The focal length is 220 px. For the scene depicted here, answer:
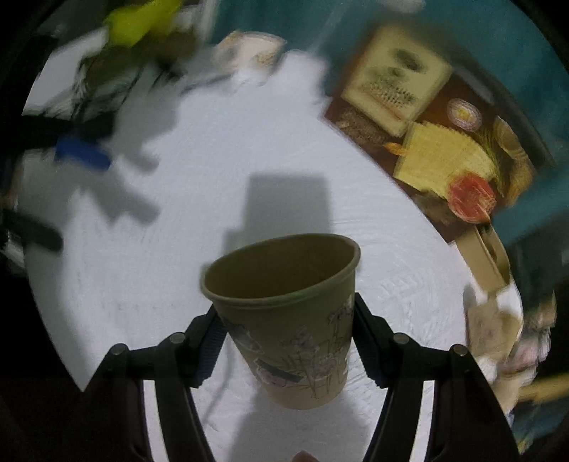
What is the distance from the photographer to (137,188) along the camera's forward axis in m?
0.188

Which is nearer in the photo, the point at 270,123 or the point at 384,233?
the point at 384,233

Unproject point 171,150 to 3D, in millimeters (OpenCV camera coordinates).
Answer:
(-141, -105, 220)

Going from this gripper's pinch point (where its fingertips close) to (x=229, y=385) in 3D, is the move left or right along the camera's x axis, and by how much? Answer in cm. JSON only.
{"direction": "left", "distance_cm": 4.8}

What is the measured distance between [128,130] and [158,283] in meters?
0.224

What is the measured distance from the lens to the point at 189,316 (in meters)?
0.156

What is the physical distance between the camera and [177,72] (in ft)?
0.914

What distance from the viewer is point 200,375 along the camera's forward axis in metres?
0.066

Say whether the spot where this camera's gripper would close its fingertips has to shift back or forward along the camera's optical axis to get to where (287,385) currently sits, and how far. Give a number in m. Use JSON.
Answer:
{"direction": "back", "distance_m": 0.047}

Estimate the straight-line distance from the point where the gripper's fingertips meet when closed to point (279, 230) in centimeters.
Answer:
10.0

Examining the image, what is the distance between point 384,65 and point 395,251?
272mm

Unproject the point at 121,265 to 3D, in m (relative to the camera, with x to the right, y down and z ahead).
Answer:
(-0.149, 0.025, 0.152)

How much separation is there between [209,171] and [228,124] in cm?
9.6

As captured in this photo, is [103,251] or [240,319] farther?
[103,251]

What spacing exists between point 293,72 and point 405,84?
225 mm

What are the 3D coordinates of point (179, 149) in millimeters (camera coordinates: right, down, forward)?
(-131, -106, 225)

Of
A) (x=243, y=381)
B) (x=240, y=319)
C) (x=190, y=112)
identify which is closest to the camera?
(x=240, y=319)

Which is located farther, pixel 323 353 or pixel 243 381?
pixel 243 381

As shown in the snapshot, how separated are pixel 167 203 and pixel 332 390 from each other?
0.686ft

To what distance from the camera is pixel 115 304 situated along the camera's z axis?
13.6 centimetres

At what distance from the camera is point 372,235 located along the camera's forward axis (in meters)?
0.256

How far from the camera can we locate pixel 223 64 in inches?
13.26

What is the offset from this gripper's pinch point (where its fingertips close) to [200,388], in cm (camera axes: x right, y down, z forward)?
(-7.0, 8.3, 0.3)

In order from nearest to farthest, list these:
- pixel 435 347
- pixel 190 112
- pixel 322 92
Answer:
pixel 435 347, pixel 190 112, pixel 322 92

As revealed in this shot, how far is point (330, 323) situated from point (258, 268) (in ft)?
0.207

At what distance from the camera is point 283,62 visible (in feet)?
1.091

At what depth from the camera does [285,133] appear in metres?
0.294
